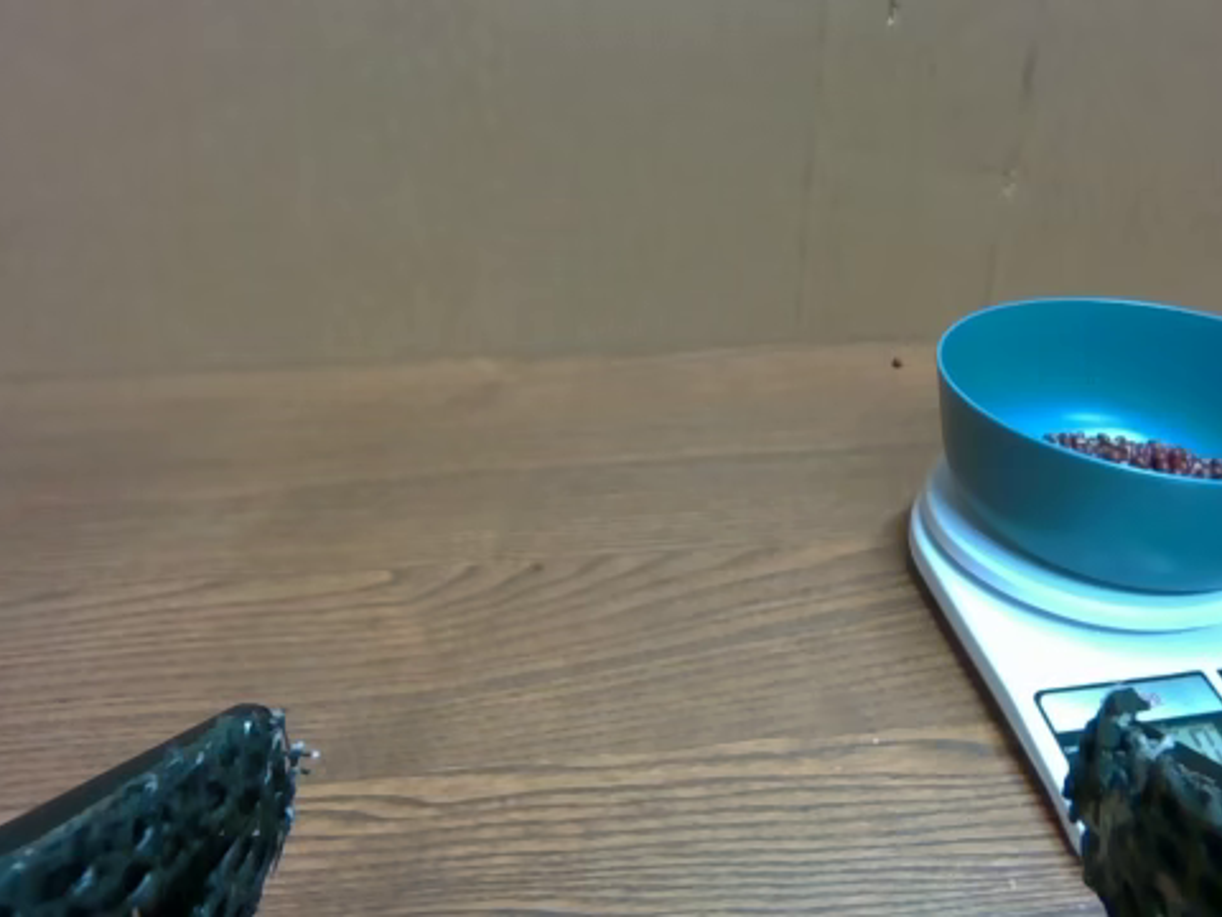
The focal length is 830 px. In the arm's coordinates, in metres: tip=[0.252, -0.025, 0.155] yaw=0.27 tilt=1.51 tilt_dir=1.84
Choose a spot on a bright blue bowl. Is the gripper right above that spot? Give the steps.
Bright blue bowl: at (1146, 370)
Spot straight below the gripper: below the image
Gap right in the image ≈ 0.223 m
Gap up in the image ≈ 0.311 m
Image right, in the arm's axes = (cos(yaw), sin(yaw)) = (cos(0.27), sin(0.27)) = (0.964, 0.267)
Image up, in the arm's axes = (-sin(yaw), cos(yaw)) = (-0.267, 0.964)
Move = gap right * image right + gap up * image up = 0.223 * (0.964, 0.267) + 0.311 * (-0.267, 0.964) = (0.132, 0.359) m
Target = tip + move = (0.252, -0.025) + (0.132, 0.359) = (0.384, 0.334) m
Length of the move = sqrt(0.132^2 + 0.359^2) = 0.382 m
Lined up (within 0.02 m)? 0.382 >= 0.02, so no
